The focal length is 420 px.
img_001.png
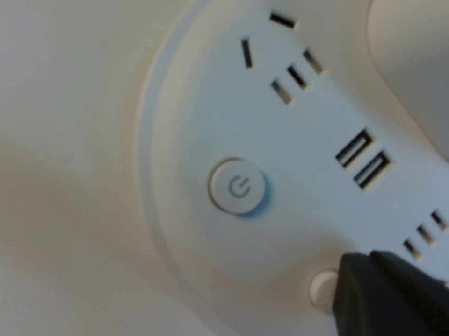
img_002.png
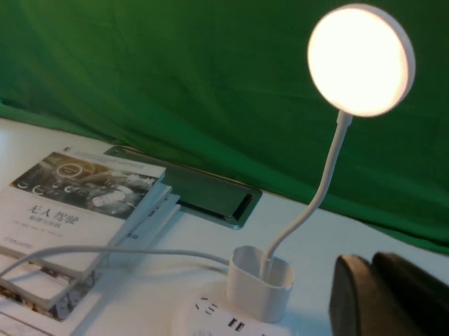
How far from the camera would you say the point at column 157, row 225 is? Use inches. 23.1
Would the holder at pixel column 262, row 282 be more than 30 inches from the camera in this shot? no
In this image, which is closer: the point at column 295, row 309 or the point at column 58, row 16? point at column 295, row 309
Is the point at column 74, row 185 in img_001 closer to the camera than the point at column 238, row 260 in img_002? yes
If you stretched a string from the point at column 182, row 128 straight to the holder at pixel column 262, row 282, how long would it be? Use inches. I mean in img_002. 13.9
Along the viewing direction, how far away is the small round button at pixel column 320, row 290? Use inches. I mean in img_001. 4.7
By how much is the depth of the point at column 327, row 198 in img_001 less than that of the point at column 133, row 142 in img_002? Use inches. 24.8
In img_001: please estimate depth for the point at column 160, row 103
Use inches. 4.4
